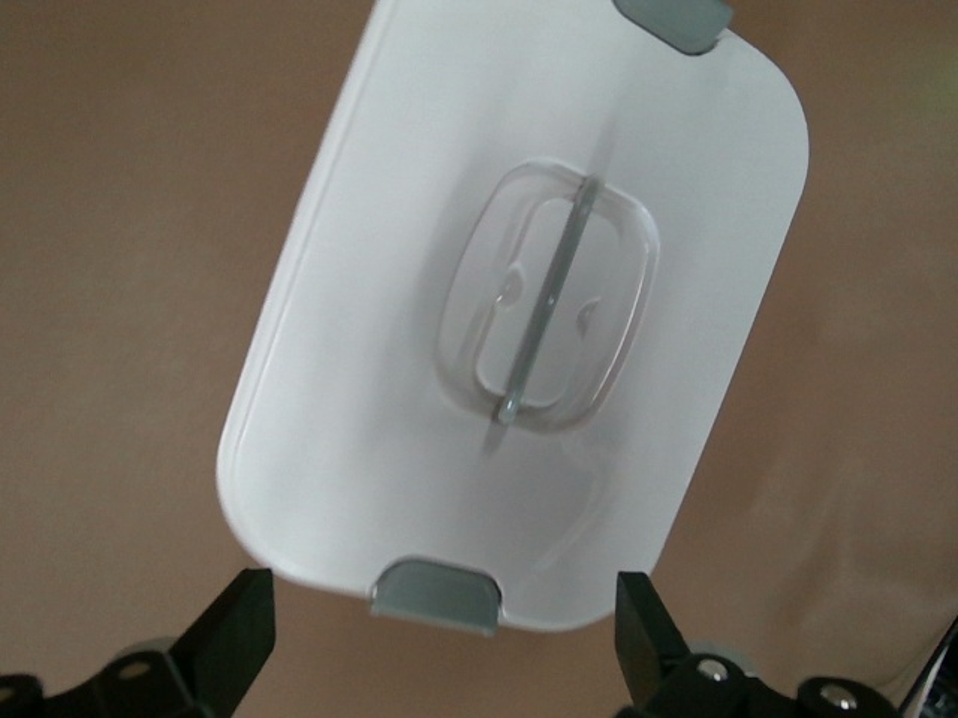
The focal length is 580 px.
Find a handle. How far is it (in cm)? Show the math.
Location: (547, 314)
Edges: (502, 424), (593, 177)
Apparent span = sqrt((593 - 502)**2 + (424 - 177)**2) = 263 px
True span ~ 12.7 cm
Depth = focal length * true span / apparent span = 580 * 12.7 / 263 = 28.0 cm
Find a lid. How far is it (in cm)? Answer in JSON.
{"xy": [376, 331], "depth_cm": 25.7}
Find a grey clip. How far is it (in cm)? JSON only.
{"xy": [436, 594], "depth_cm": 27.7}
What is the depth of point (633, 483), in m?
0.309
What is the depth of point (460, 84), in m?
0.253
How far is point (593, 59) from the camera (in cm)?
27.0
